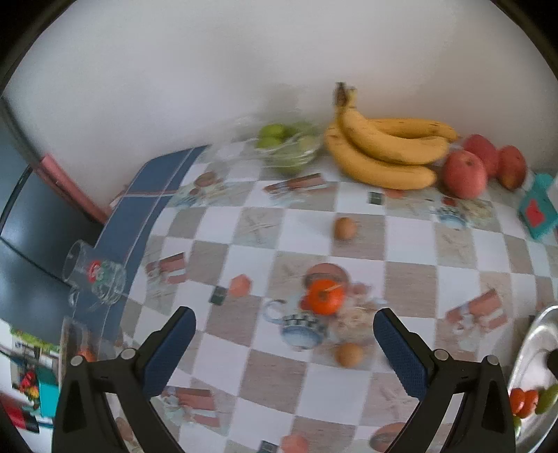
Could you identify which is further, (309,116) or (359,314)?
(309,116)

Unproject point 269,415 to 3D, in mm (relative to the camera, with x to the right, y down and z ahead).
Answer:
(-14, 182, 175)

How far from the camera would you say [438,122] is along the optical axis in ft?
0.726

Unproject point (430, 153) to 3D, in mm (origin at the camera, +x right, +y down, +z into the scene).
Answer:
(197, -122, 217)

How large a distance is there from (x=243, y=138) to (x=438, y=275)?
418 mm

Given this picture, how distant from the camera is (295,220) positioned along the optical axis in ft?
0.926

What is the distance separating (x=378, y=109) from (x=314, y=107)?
0.387 feet

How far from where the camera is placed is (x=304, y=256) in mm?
256

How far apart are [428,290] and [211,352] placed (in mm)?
263

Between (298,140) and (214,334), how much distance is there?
29.8 centimetres

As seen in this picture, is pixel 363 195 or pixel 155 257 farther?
pixel 155 257

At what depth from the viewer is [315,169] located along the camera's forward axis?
32.6 cm

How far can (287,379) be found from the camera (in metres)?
0.193

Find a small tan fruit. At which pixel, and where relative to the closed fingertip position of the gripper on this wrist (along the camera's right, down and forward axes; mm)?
(348, 355), offset (62, 69, 46)

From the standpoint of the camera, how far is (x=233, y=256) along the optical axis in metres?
0.281

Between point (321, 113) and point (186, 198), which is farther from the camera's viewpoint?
point (186, 198)

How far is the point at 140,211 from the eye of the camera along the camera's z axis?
40.7 centimetres

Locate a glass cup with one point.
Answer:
(93, 275)

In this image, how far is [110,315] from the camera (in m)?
0.290

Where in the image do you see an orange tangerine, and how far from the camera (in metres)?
[324, 296], 0.198 metres
